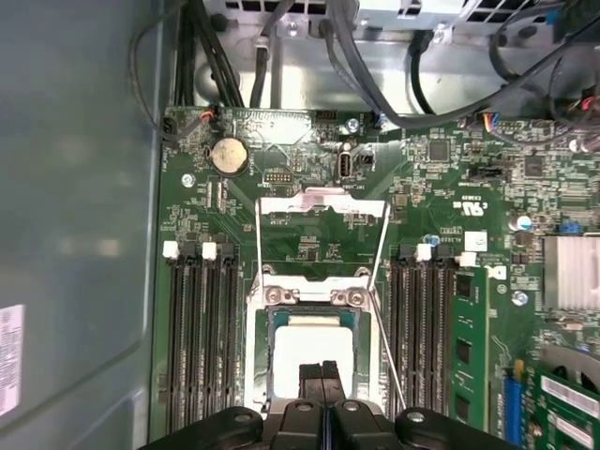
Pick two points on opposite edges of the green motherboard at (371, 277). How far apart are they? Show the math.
Real size ≈ 22.7 cm
Endpoints: (156, 273), (552, 282)
Size in pixels = sqrt((552 - 156)^2 + (282 - 273)^2) = 396 px
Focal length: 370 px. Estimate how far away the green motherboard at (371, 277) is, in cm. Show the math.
Distance = focal length * real size / size in pixels = 370 * 22.7 / 396 = 21.2 cm
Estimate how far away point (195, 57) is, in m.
0.235
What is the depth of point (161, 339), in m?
0.207
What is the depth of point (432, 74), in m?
0.236
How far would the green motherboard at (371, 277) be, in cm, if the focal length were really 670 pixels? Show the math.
Distance = focal length * real size / size in pixels = 670 * 22.7 / 396 = 38.4 cm
